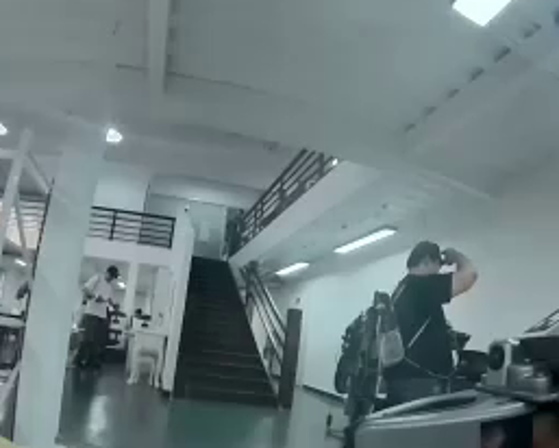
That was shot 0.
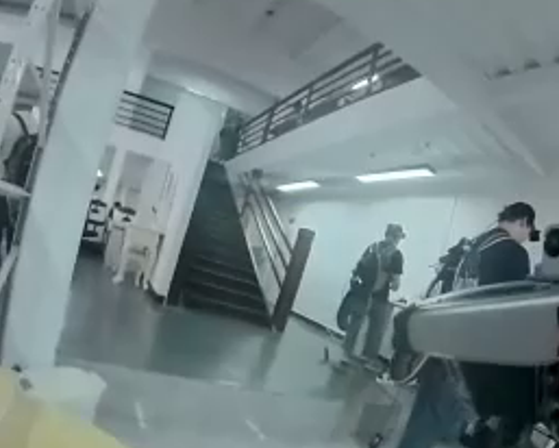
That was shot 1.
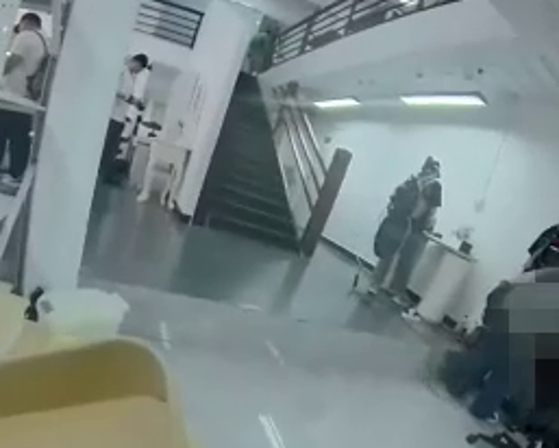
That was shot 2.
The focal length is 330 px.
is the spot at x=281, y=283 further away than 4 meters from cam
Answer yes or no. no
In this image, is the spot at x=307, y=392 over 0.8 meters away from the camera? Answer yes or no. yes
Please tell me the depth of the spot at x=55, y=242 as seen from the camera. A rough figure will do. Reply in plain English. Approximately 1.2 meters.
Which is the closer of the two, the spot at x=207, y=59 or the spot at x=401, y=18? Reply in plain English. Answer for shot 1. Closer: the spot at x=401, y=18
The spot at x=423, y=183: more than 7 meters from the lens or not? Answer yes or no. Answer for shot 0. no
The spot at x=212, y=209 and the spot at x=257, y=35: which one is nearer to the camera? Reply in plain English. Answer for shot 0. The spot at x=257, y=35 is the nearer one.
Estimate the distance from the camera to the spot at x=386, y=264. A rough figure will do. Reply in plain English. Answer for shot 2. Around 3.6 meters.
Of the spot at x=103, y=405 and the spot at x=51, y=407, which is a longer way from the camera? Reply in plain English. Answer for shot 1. The spot at x=103, y=405 is the more distant one.
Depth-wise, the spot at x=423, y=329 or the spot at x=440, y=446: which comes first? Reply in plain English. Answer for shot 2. It's the spot at x=440, y=446.
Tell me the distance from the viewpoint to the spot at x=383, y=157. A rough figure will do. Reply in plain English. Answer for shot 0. Somewhere near 2.9 meters.
